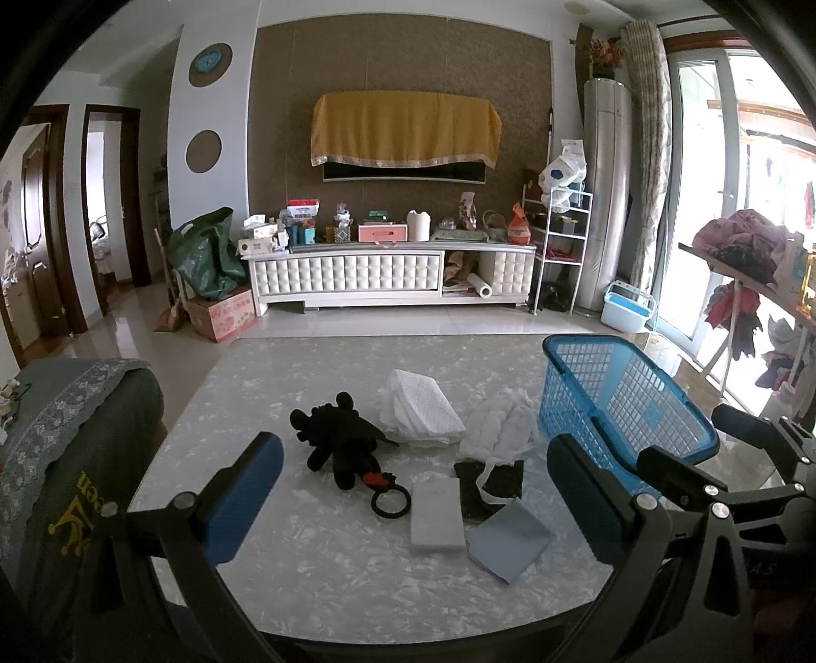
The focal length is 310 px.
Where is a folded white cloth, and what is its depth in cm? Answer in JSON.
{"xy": [419, 414], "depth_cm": 41.3}
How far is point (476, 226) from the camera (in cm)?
175.4
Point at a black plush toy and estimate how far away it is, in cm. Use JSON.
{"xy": [340, 439], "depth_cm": 35.1}
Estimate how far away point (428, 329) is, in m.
1.662
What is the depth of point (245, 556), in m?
0.242
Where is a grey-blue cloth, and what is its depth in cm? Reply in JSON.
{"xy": [510, 539], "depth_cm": 28.0}
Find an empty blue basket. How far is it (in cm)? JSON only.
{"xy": [622, 403], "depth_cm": 40.2}
